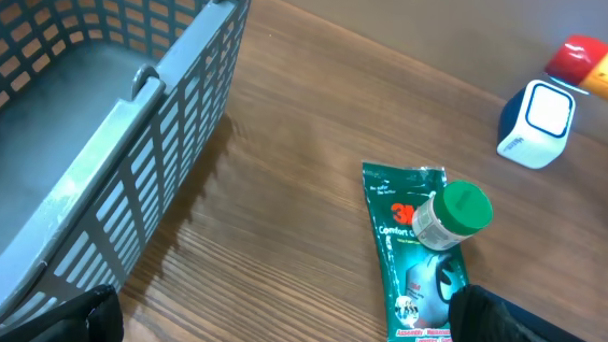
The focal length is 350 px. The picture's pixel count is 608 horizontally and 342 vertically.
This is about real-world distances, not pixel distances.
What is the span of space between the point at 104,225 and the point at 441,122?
0.57 m

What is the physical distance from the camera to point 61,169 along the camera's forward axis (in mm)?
407

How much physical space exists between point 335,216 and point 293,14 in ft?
1.40

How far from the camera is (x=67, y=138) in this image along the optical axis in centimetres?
42.7

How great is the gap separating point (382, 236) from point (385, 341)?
0.424ft

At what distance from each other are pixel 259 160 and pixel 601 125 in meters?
0.67

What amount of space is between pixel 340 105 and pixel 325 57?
0.375 ft

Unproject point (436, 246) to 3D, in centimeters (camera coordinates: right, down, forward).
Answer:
(17.5, 10.0, 46.4)

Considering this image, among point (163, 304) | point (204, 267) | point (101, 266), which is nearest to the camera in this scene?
point (101, 266)

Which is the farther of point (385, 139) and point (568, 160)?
point (568, 160)

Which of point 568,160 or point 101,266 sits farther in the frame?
point 568,160

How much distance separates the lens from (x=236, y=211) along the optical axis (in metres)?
0.45

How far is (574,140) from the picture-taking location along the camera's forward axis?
69.8 cm

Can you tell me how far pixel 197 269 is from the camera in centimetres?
40.1

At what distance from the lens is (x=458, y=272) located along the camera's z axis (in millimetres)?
469

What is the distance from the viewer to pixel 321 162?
0.52 m

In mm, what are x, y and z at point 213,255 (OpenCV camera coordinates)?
(-109, 102, 414)

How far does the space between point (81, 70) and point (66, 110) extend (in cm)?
7.2

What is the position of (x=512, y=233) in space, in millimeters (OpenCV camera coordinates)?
(320, 97, 541)

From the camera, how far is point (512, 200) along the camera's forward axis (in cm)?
57.6

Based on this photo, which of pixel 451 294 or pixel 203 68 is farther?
pixel 451 294

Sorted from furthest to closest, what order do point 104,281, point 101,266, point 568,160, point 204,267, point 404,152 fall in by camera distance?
point 568,160 > point 404,152 > point 204,267 > point 104,281 > point 101,266

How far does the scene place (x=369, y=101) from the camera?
24.20 inches
